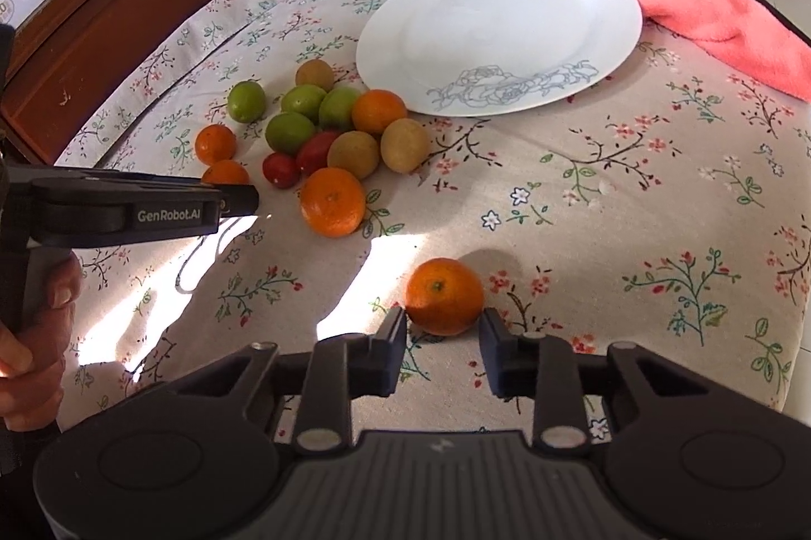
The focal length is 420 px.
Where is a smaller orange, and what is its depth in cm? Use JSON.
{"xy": [376, 107], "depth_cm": 22.1}
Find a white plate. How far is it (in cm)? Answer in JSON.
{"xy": [509, 32], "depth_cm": 27.1}
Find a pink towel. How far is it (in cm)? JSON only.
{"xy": [714, 12], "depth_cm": 22.0}
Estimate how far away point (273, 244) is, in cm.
21.6
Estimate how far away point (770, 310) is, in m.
0.145
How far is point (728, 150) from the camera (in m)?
0.195
